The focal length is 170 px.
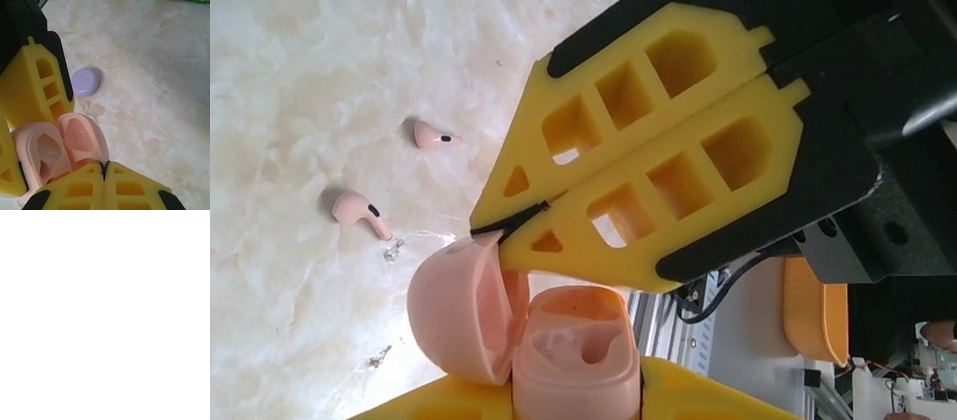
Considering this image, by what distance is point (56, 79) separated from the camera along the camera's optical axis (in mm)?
98

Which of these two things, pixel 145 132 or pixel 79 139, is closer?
pixel 79 139

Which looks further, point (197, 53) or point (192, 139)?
point (197, 53)

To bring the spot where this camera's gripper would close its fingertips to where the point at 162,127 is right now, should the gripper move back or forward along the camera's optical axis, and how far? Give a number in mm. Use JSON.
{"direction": "forward", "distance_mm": 142}

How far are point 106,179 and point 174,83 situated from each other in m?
0.213

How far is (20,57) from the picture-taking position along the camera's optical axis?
0.282 feet

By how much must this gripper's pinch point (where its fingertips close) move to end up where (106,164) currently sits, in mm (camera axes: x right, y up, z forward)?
(1, 6, -7)

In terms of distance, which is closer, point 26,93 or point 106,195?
point 106,195

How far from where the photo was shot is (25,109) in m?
0.097

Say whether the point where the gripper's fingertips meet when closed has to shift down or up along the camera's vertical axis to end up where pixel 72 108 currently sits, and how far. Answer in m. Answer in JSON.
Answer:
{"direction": "up", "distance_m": 0.034}

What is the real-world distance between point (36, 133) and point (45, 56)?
4.2 centimetres

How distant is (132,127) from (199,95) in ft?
0.330

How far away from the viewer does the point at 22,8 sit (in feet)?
0.282

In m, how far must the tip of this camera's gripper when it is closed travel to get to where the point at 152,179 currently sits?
0.151

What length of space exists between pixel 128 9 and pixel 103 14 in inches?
1.99

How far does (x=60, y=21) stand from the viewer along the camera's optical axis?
378 mm

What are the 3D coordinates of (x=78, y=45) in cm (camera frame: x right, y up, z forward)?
(-5.1, 11.7, 33.7)

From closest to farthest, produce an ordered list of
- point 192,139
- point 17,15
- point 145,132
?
point 17,15
point 192,139
point 145,132

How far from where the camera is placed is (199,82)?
237mm

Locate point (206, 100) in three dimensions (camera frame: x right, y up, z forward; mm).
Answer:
(134, 6, 226)

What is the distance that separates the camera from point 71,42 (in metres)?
0.346

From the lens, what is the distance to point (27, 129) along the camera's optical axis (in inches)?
3.14

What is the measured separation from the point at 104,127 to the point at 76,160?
0.565 feet

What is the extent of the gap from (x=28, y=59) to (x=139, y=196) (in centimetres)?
7.8

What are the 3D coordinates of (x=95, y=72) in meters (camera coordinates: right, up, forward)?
(-0.017, 0.058, 0.302)

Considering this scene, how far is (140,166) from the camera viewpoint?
0.228 metres

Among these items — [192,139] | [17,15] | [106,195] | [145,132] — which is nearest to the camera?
[106,195]
